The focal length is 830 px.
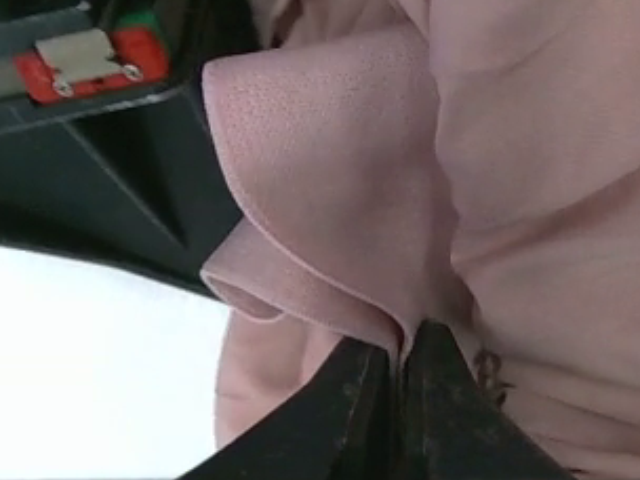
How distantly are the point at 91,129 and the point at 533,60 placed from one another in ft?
0.25

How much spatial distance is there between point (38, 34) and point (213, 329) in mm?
100

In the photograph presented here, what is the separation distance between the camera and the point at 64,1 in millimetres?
114

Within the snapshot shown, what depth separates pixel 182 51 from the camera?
0.13m

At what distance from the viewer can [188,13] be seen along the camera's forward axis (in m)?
0.14

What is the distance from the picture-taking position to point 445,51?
0.14 meters

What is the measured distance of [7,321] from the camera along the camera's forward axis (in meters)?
0.22

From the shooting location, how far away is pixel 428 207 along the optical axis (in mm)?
153

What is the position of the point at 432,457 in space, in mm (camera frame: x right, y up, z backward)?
(12, -22, -83)

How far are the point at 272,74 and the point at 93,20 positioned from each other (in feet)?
0.14

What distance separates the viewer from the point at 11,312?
0.707ft

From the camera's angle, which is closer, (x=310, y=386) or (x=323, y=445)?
(x=323, y=445)

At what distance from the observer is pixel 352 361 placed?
11.8cm

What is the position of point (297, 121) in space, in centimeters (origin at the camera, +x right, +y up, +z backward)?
(-0.4, 2.2, -15.2)

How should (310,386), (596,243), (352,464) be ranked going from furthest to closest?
1. (596,243)
2. (310,386)
3. (352,464)

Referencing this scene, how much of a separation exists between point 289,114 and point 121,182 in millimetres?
32

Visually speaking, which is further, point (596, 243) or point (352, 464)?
point (596, 243)

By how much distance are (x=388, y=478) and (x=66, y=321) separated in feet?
0.38

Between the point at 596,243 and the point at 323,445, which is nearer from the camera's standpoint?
the point at 323,445

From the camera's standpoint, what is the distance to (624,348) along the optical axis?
142mm

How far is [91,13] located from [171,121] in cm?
3.6

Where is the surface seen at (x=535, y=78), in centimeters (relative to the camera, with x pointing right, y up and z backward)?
(3.7, 2.7, -13.7)

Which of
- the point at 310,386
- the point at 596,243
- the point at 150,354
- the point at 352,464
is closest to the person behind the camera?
the point at 352,464
